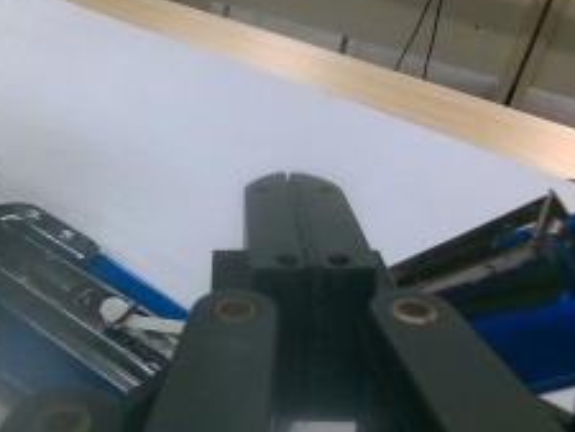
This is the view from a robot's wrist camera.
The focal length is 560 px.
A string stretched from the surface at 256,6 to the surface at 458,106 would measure 1229 millimetres.
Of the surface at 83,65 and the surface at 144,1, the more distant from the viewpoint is the surface at 144,1.
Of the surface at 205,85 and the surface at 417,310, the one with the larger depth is the surface at 205,85.
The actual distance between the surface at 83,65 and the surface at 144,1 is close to 169 millimetres.
